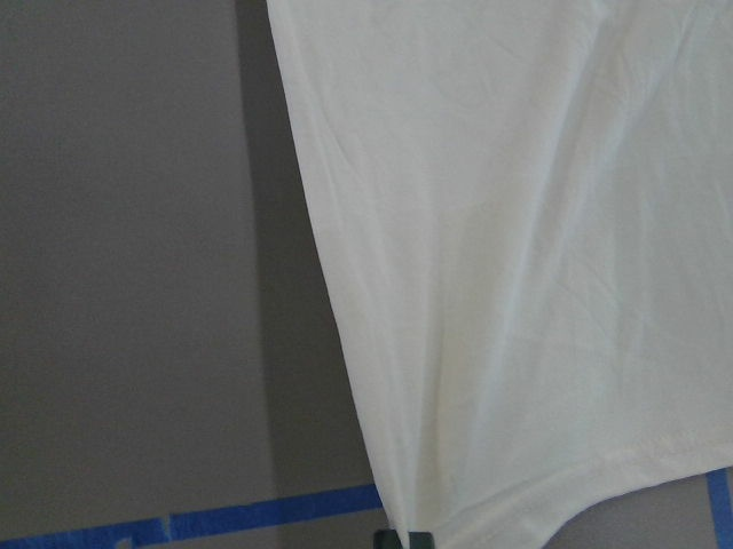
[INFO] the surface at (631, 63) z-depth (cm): 26.4
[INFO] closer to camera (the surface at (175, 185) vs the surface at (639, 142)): surface at (175, 185)
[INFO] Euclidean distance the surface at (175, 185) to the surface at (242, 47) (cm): 6.9
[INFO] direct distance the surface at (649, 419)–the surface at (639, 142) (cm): 13.8
